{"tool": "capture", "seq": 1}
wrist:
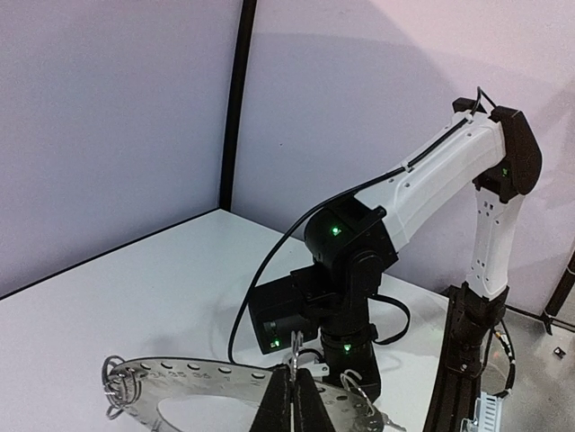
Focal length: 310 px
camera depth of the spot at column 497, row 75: 509 millimeters
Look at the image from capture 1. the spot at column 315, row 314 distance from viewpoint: 277 millimeters
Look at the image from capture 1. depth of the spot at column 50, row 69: 407 millimeters
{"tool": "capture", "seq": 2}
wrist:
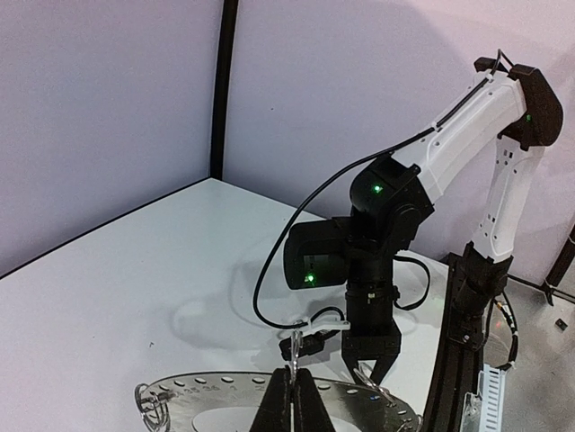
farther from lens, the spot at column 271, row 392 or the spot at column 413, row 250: the spot at column 413, row 250
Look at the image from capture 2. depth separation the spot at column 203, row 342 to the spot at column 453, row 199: 242 millimeters
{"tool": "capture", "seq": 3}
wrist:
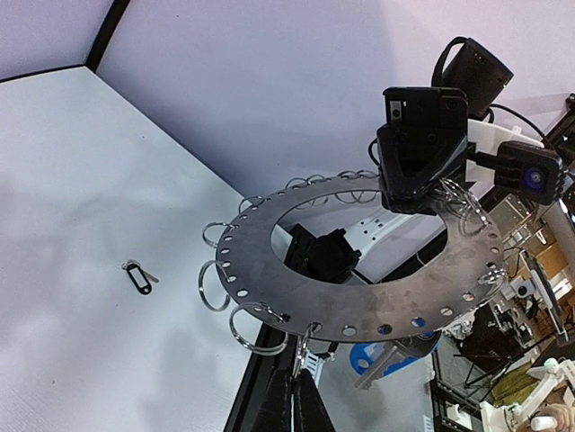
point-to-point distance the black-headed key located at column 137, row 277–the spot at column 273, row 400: 378 millimeters
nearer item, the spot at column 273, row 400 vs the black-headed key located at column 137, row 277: the spot at column 273, row 400
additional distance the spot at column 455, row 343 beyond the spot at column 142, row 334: 2500 millimeters
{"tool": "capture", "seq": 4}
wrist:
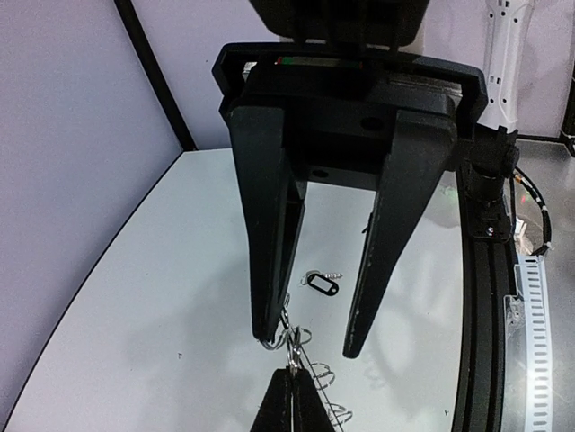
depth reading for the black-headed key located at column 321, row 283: 430 millimeters
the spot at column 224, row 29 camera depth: 595 millimeters
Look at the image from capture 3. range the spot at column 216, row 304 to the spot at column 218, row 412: 168 millimeters
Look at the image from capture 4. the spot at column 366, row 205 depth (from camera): 515 millimeters
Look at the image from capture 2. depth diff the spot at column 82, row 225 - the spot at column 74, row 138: 87 millimeters
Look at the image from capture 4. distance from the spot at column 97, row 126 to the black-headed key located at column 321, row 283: 595 millimeters
